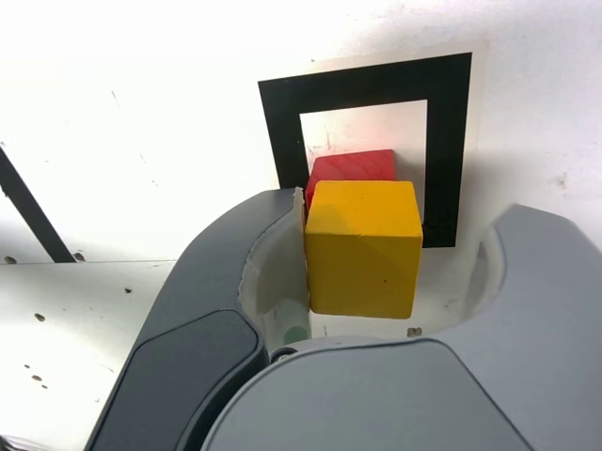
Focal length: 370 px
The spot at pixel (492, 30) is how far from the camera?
0.152 metres
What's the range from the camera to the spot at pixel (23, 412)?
0.447 metres
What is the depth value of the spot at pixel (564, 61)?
0.154 metres
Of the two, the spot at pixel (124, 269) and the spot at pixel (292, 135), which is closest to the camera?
the spot at pixel (292, 135)
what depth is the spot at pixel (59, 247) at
0.267 metres
